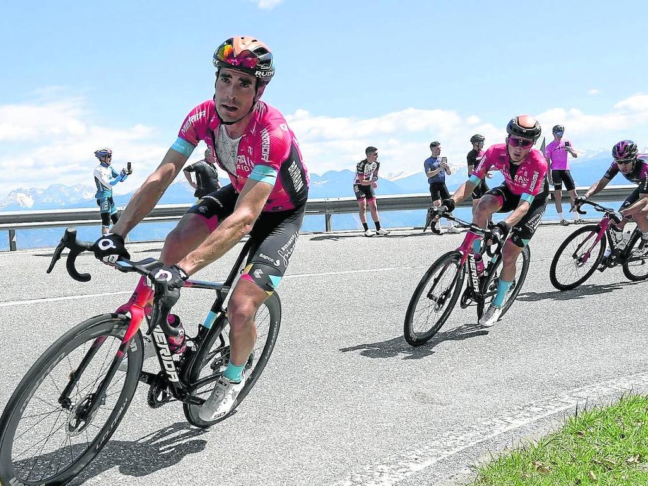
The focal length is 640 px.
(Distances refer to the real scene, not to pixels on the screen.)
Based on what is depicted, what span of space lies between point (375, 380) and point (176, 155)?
234cm

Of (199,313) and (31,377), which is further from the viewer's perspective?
(199,313)

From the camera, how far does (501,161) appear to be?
23.3ft

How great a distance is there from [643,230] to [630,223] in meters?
1.18

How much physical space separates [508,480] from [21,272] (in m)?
8.74

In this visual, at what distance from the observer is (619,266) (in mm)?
10638

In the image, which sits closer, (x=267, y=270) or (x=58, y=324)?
(x=267, y=270)

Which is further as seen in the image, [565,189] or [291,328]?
[565,189]

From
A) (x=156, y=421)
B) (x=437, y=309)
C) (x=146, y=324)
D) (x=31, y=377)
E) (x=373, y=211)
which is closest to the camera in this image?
(x=31, y=377)

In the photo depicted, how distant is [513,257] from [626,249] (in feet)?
11.0

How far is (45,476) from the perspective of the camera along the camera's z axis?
3.16 metres

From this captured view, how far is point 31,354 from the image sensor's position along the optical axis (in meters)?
5.46

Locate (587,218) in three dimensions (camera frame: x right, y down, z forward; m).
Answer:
(7.57, -0.70, 18.65)

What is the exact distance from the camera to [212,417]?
12.6 ft

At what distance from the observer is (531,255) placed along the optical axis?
11841mm

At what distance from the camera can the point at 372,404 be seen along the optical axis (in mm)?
4490

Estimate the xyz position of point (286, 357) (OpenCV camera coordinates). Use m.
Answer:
(-0.33, 0.98, 5.52)

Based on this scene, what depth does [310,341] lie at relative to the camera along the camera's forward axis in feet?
19.8

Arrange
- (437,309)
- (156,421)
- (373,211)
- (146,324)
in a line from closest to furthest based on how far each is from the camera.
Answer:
(146,324) < (156,421) < (437,309) < (373,211)

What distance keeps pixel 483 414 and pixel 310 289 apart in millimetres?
4359

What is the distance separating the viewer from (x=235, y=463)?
3516 millimetres

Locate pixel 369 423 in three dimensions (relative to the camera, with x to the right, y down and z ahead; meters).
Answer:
(0.29, 1.16, 4.13)

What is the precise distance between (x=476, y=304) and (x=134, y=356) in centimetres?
479
